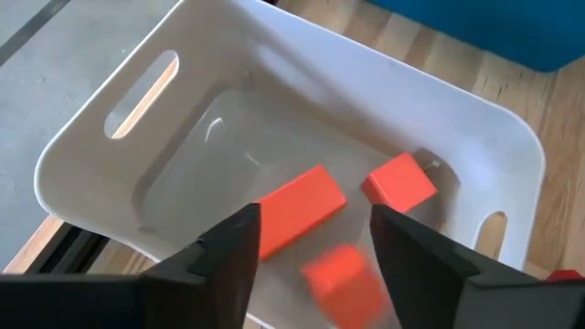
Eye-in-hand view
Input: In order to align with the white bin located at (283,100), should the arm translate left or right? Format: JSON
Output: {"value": "left"}
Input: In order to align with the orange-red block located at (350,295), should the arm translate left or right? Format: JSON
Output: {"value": "right"}
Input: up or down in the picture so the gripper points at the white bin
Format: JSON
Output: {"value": "up"}
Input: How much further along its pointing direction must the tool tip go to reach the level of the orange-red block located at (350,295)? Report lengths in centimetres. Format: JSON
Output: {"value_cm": 2.7}
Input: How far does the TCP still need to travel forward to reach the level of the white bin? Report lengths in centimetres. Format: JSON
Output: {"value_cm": 12.1}
